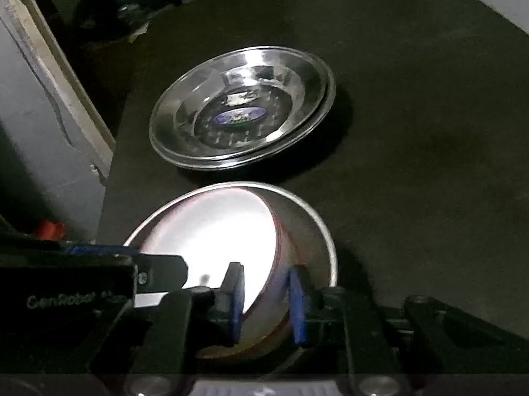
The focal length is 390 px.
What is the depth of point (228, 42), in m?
0.51
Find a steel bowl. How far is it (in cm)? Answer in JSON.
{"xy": [265, 237], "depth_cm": 16.7}
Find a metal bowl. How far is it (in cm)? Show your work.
Location: (244, 104)
Edges: (149, 136), (332, 78)
Size in pixels = √((332 - 149)² + (136 - 78)²) = 192 px
Physical size ≈ 16.8 cm
Depth = focal length × physical size / size in pixels = 390 × 16.8 / 192 = 34.1 cm
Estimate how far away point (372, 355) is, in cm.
6.5
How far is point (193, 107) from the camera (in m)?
0.38
